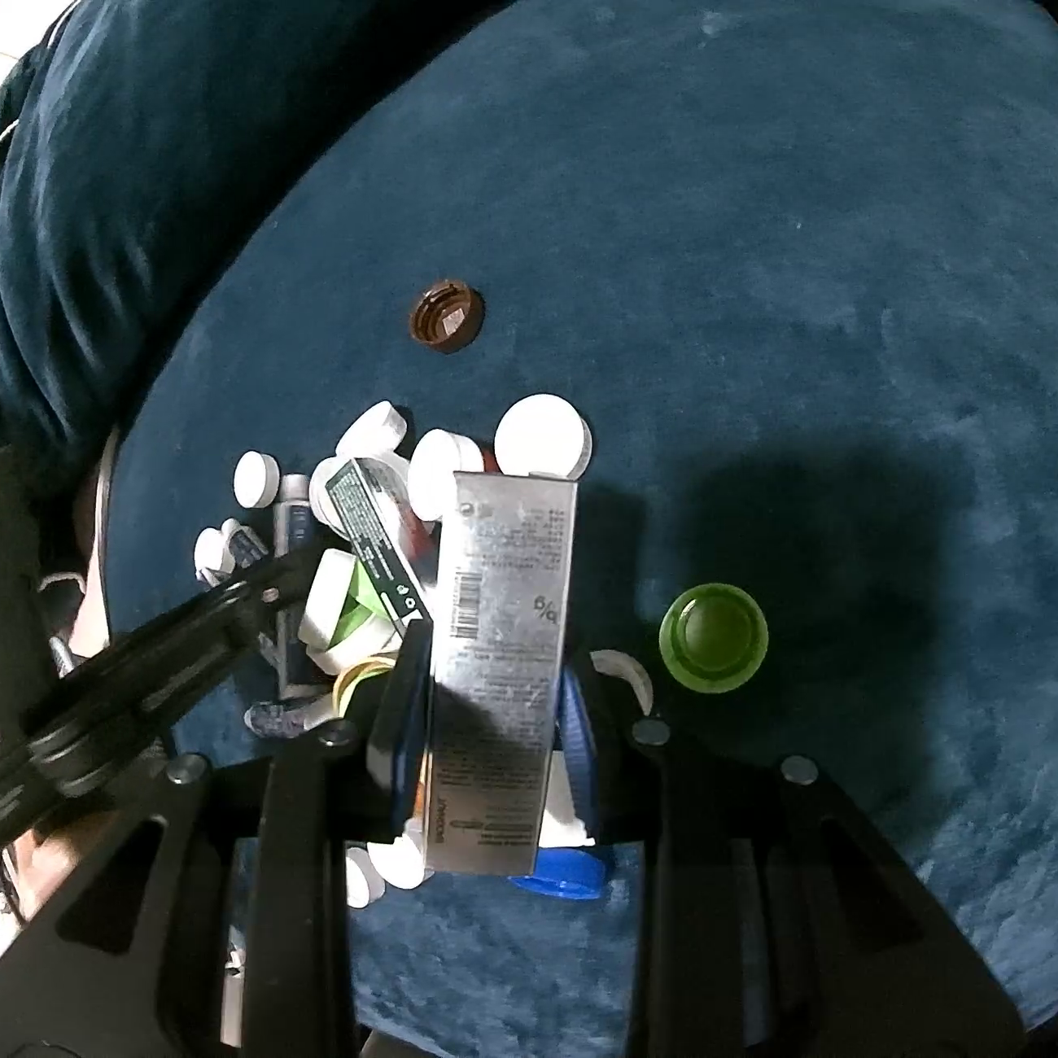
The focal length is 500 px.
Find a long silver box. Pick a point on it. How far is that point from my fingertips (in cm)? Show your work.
Where the fingertips would meet: at (494, 667), depth ≈ 12.9 cm
Long silver box: at (507, 619), depth ≈ 10.5 cm
Forward = object depth - fingertip depth = 10.5 - 12.9 = -2.4 cm
Right of the fingertips ≈ 0.3 cm
Down from the fingertips ≈ -1.7 cm
Distance = √(forward² + right² + down²) = √((-2.4)² + 0.3² + (-1.7)²) = 3.0 cm
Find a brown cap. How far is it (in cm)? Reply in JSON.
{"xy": [448, 316], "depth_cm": 19.7}
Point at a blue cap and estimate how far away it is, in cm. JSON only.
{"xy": [560, 876], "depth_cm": 13.2}
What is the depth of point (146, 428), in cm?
37.4
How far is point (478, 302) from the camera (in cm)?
19.0
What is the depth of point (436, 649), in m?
0.106
